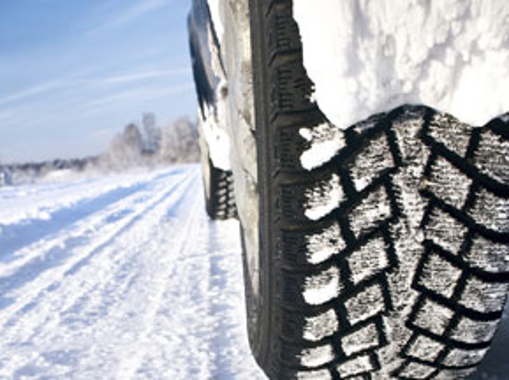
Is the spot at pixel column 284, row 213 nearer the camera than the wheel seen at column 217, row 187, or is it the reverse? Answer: The spot at pixel column 284, row 213, it seems.
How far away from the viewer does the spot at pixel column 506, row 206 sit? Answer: The camera is 1.18m from the spot at pixel column 506, row 206.
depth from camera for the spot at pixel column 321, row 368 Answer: It's about 1.27m away.
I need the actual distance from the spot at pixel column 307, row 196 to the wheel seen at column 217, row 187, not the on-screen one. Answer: I'd say 2.19m.
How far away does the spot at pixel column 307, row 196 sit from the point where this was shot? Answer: Approximately 1.18m.
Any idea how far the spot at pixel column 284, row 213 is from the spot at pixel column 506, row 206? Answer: Roughly 0.43m.
